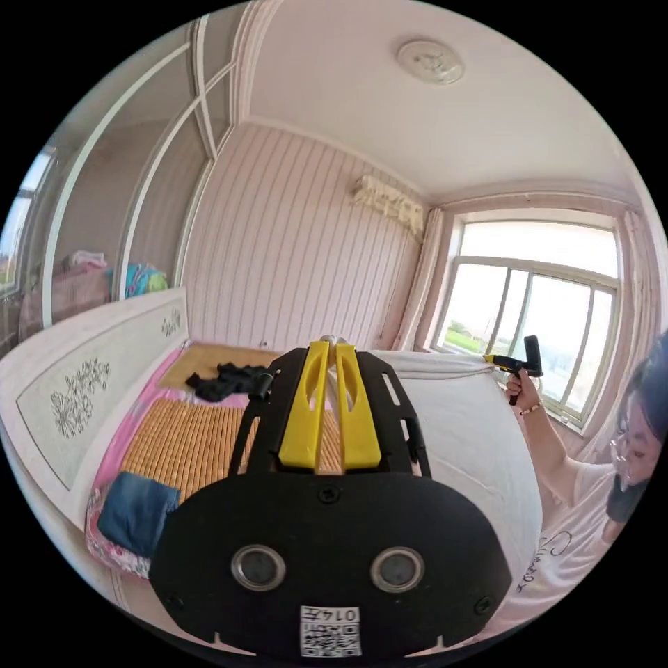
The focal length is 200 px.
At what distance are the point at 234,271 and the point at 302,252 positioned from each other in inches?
24.43

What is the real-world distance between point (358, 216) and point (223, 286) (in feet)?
4.67

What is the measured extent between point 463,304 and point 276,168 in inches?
95.58

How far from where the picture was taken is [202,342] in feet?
5.08

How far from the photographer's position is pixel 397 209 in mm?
1702

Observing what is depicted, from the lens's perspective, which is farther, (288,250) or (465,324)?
(465,324)

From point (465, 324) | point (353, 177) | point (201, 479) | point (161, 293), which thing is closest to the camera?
point (201, 479)

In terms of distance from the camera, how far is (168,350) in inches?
43.25

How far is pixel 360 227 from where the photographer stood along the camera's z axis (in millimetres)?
1769

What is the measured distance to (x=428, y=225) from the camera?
78.20 inches

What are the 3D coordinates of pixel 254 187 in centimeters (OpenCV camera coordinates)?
(-69.4, -130.9, 127.5)

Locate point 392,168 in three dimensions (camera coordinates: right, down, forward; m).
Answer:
(0.584, -1.799, 1.516)

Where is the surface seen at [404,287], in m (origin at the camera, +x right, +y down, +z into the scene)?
(0.845, -0.666, 2.278)

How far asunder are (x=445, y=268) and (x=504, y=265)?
0.71 m

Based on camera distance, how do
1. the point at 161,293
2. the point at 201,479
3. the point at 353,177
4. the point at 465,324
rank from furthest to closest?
the point at 465,324, the point at 353,177, the point at 161,293, the point at 201,479

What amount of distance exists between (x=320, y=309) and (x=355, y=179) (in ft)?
4.52

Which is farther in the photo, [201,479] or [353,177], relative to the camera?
[353,177]

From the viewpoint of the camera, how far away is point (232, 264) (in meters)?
1.46

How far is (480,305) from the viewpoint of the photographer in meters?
1.84

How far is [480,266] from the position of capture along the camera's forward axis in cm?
180.0

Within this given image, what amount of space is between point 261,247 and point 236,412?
1322mm

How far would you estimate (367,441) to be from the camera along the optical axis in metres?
0.07
